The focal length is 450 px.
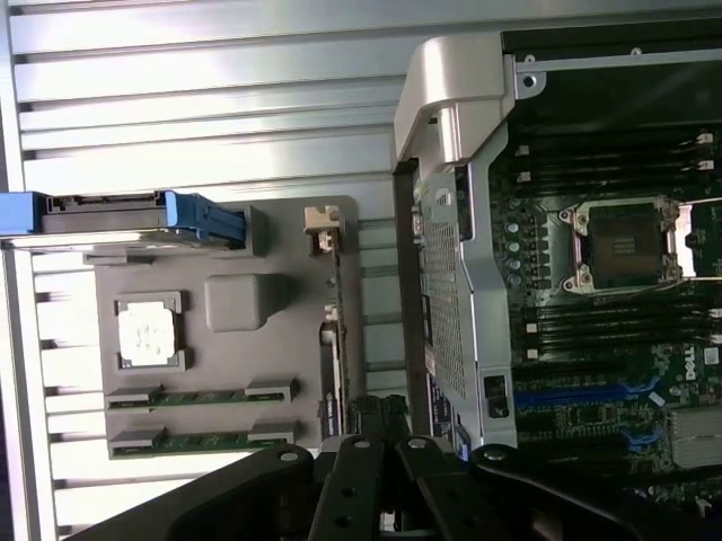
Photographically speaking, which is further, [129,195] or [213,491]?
[129,195]

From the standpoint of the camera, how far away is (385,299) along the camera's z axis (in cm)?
37.3

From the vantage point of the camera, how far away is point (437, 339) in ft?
0.99

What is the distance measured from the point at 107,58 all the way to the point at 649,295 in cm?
48.7

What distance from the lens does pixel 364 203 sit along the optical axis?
14.58 inches

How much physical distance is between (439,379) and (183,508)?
0.803ft

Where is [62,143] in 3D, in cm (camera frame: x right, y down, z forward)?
(-24.8, -11.1, 36.7)

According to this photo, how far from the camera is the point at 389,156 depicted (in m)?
0.37

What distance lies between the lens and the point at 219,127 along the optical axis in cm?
36.9

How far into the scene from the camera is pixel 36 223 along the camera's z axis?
21.2cm

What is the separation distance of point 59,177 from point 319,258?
0.750ft

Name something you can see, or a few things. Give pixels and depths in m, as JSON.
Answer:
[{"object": "upright card", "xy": [333, 327], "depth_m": 0.300}, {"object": "open computer case", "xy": [451, 113], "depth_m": 0.209}, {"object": "grey holder", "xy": [281, 339], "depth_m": 0.363}, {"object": "hard drive", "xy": [204, 215], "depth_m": 0.240}, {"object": "square processor chip", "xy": [148, 334], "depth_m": 0.349}]

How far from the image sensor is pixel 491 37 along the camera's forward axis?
0.661 ft

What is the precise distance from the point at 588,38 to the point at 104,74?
1.191ft

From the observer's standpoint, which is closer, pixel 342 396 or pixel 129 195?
pixel 129 195

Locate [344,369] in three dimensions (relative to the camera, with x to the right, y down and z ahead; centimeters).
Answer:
(-1.0, 6.3, 30.0)

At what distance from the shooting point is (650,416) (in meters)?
0.36

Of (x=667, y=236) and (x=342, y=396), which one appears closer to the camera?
(x=342, y=396)
